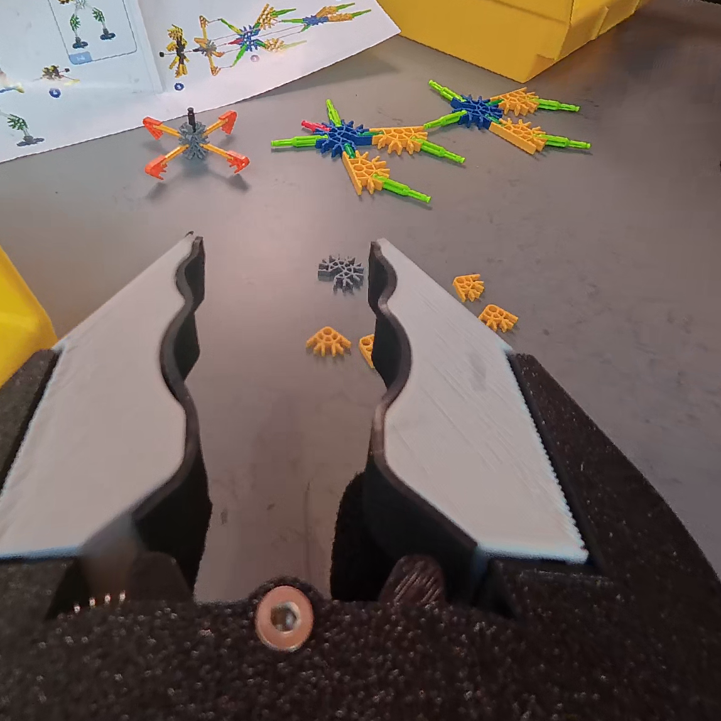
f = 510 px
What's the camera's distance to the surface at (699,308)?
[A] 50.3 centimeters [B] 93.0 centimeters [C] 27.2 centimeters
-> C
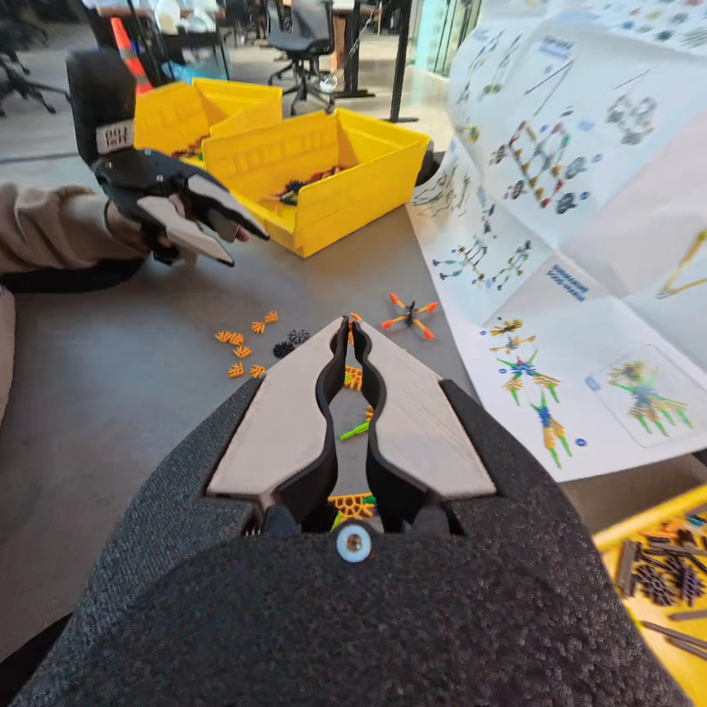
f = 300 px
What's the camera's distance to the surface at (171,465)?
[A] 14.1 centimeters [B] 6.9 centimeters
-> B
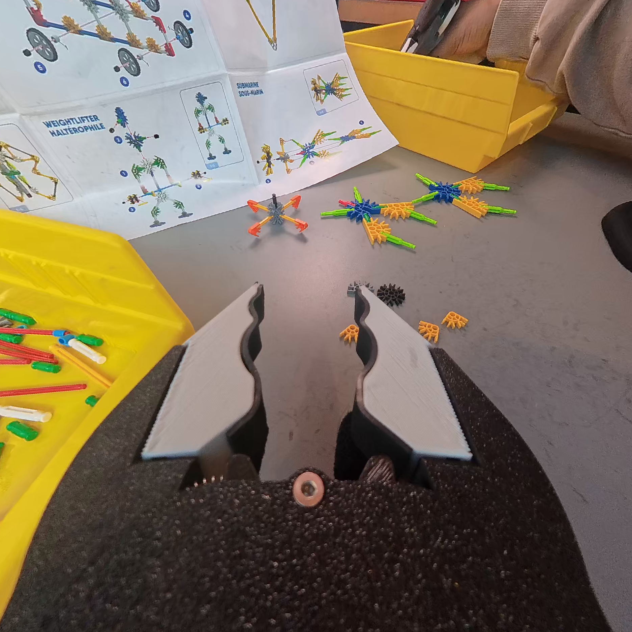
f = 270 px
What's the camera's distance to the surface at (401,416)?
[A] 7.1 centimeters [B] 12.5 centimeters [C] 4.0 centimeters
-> A
